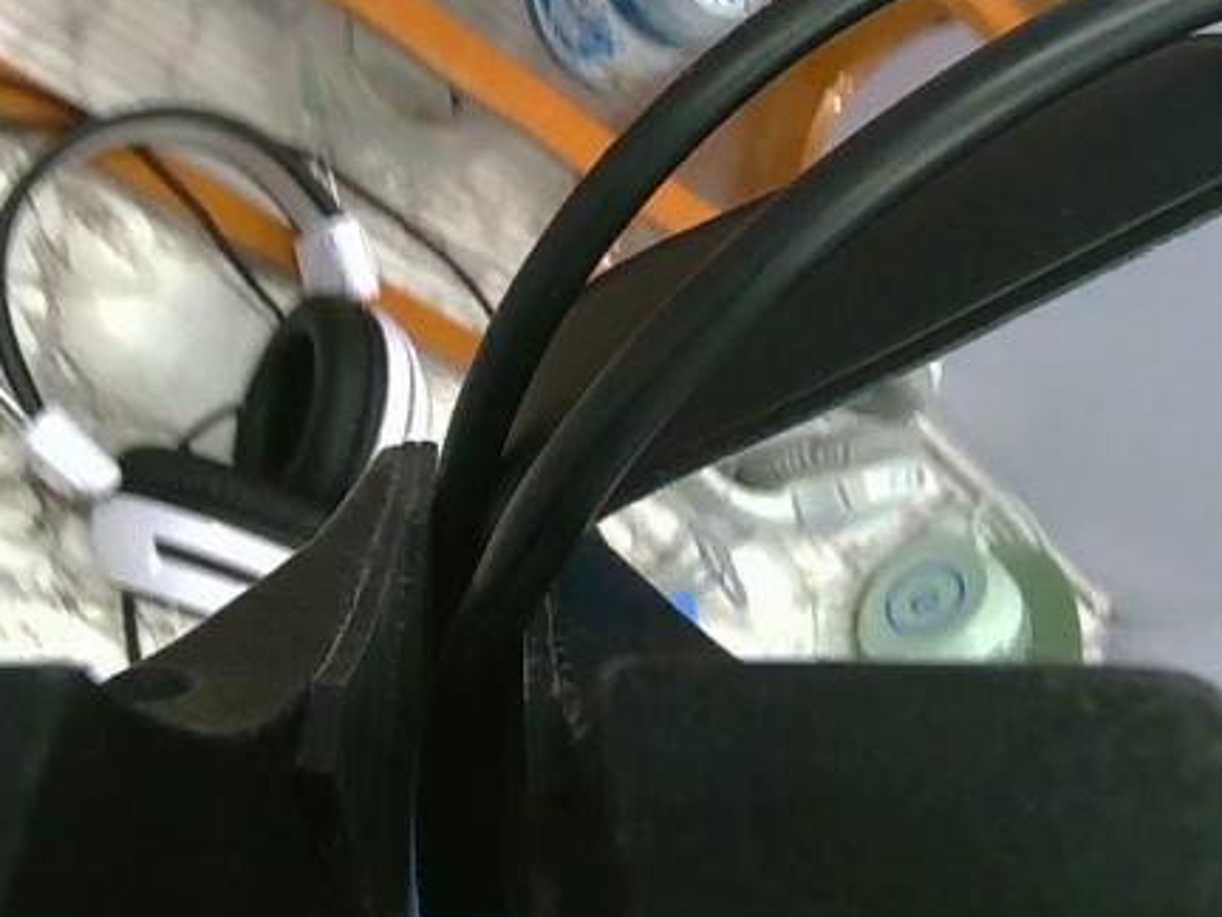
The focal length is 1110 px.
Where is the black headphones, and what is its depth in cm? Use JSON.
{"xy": [188, 530], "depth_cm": 38.4}
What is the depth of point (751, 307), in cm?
9.0
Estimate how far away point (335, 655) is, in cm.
7.8
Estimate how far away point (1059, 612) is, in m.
0.776
